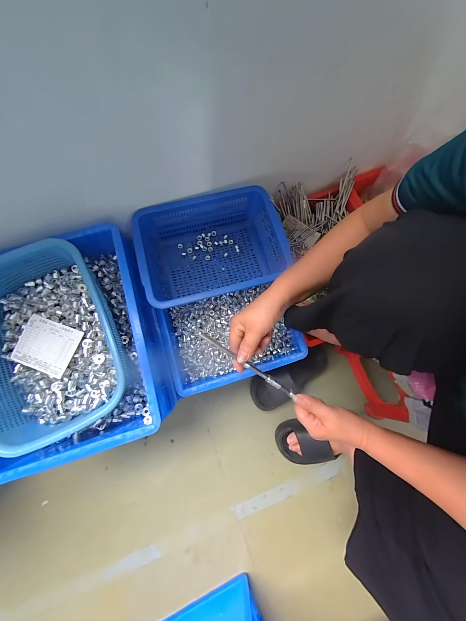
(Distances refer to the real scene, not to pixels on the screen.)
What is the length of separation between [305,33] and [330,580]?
1.09 m

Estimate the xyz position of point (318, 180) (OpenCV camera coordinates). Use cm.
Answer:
(24.1, -36.7, 61.4)

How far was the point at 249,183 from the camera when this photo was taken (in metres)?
0.54

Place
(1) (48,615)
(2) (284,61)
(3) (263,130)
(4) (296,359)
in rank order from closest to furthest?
(2) (284,61) → (3) (263,130) → (4) (296,359) → (1) (48,615)

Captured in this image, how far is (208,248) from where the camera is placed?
558mm

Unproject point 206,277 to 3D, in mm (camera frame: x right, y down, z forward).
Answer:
(-67, -82, 545)

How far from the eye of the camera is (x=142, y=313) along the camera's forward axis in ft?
1.58

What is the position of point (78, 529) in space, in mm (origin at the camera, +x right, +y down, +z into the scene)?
(-417, 594, 589)

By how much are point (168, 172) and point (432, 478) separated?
70.1cm

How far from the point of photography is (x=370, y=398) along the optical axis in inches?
24.50

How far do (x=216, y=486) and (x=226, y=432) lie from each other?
15.0 cm

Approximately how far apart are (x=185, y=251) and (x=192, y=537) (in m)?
0.78

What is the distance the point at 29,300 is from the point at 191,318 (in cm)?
32.4

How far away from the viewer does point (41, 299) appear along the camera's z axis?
44.1 centimetres

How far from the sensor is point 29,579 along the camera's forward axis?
57.3cm

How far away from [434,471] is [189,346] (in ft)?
1.50

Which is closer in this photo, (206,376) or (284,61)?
(284,61)

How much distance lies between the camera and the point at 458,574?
0.25 meters

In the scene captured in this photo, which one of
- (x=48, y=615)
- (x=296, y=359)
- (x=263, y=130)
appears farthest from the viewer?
(x=48, y=615)

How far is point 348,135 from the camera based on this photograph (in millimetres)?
501

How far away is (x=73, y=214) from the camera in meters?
0.54

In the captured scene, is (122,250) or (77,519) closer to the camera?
(122,250)
